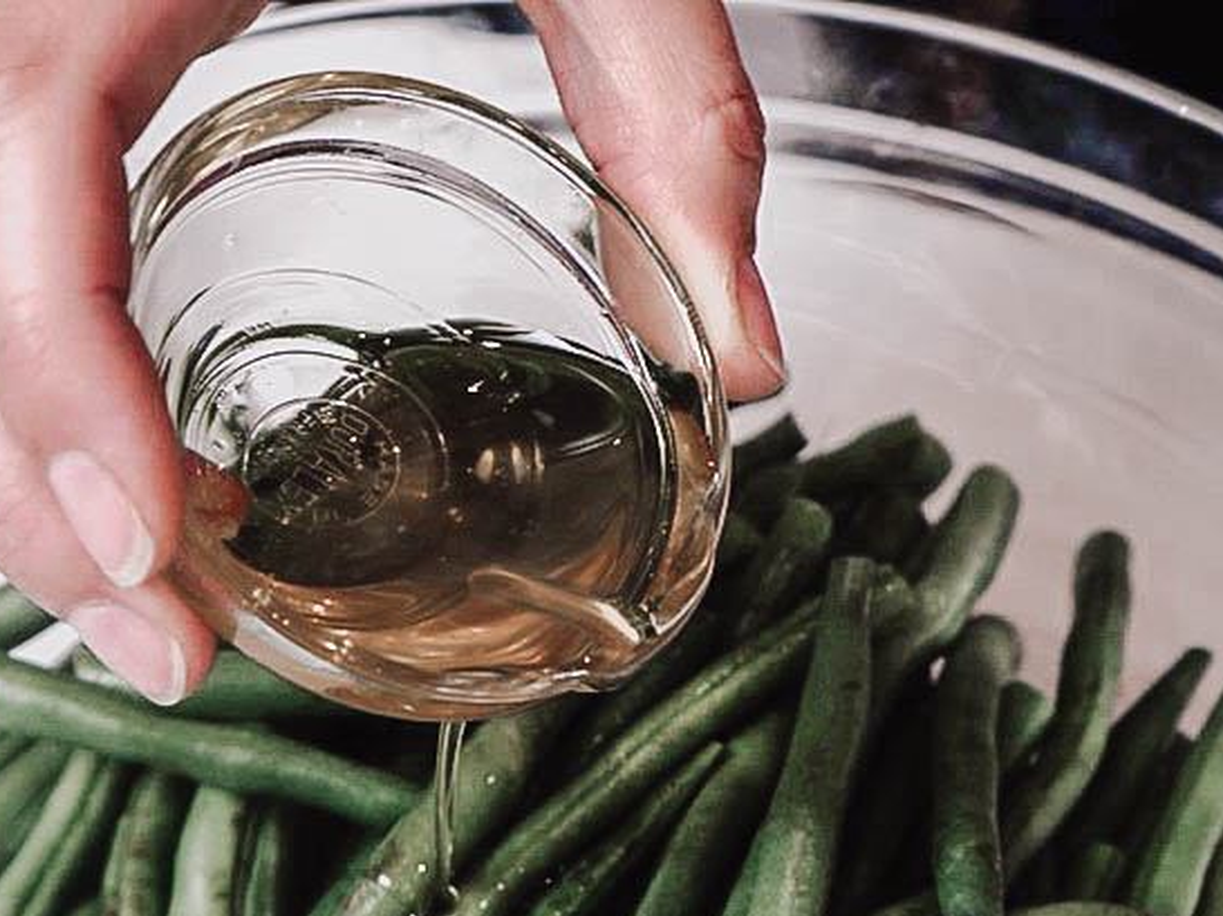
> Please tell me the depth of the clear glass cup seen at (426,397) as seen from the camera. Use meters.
0.32
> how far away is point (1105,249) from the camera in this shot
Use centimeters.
40
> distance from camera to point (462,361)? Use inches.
13
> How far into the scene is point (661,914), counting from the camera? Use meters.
0.33
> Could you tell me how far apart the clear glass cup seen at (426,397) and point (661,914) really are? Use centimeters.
6
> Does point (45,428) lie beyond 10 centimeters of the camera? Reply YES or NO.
YES.
